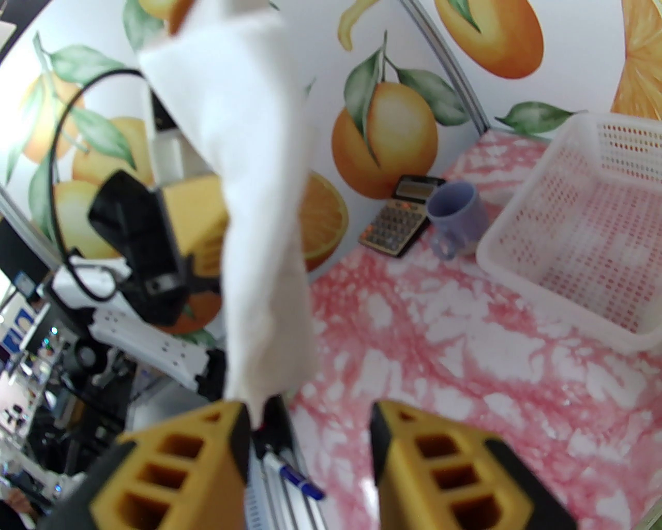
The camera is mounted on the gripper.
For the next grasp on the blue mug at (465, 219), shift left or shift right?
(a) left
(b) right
b
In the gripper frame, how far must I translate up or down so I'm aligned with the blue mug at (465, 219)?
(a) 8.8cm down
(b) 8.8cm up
a
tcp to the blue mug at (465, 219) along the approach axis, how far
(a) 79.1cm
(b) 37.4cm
b
